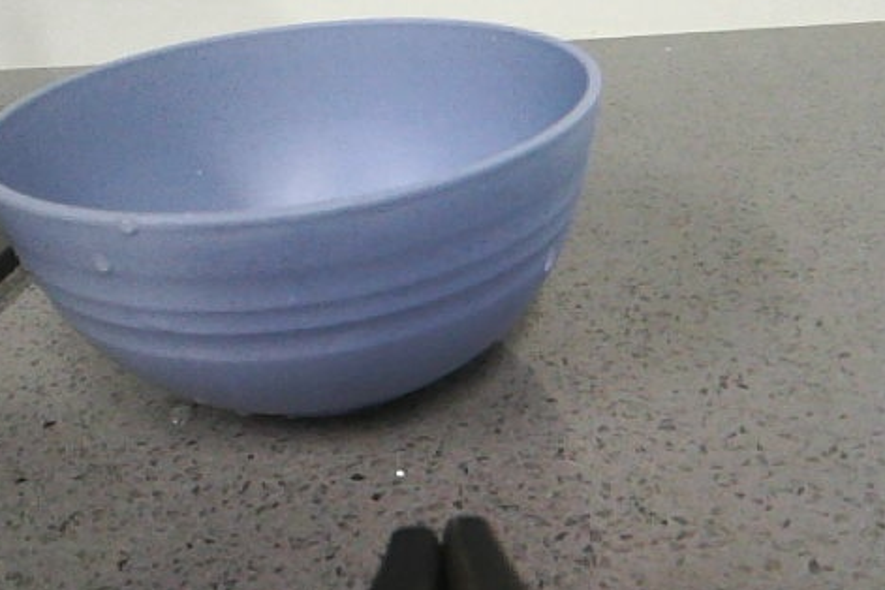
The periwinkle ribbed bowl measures 121mm across.
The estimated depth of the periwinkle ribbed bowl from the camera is 164mm.
